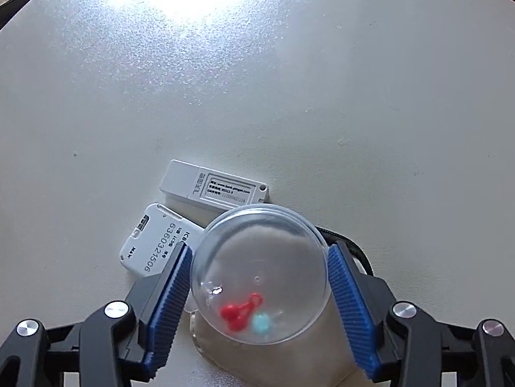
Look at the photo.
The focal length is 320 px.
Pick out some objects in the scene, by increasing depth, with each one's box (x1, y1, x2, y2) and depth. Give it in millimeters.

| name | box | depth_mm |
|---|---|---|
| red plastic piece | [219, 293, 263, 333] | 121 |
| white rectangular device | [120, 203, 203, 276] | 152 |
| white rectangular device | [160, 160, 269, 210] | 164 |

